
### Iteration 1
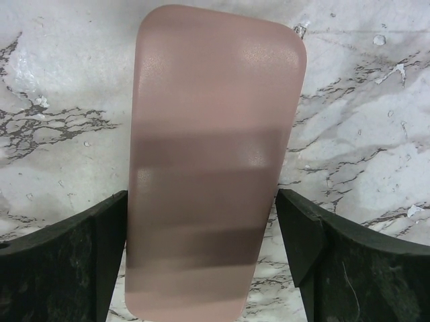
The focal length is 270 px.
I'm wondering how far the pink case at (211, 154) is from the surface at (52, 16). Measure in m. 0.096
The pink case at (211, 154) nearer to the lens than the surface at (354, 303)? Nope
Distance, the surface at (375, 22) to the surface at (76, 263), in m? 0.166

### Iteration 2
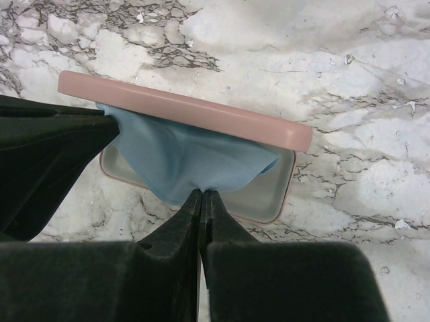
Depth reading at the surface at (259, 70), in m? 0.220
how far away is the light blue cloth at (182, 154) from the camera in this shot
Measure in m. 0.164
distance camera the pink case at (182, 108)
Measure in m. 0.145

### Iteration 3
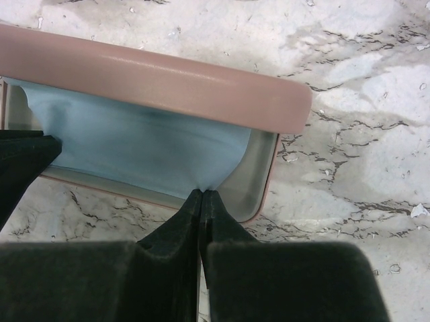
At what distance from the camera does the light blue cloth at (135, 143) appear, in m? 0.157

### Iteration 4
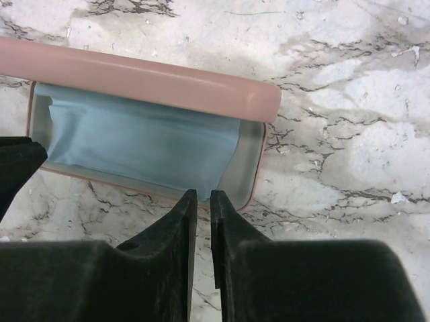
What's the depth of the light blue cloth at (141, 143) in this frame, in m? 0.186

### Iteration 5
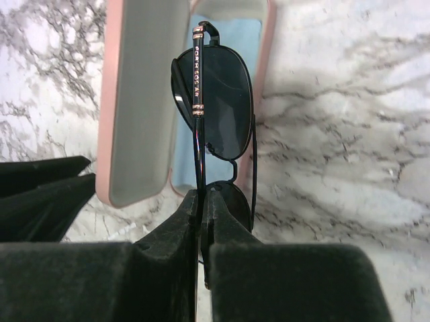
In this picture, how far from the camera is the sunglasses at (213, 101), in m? 0.136
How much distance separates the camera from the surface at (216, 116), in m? 0.138
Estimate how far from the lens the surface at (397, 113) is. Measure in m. 0.150
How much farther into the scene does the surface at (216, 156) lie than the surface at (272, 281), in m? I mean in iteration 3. 0.118
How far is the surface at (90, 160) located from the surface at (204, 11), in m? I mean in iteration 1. 0.096
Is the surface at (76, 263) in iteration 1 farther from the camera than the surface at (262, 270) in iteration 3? Yep
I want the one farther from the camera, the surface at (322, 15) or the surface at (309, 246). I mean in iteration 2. surface at (322, 15)
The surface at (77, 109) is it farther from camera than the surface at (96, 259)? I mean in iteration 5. Yep
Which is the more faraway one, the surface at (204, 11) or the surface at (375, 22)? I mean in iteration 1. surface at (375, 22)
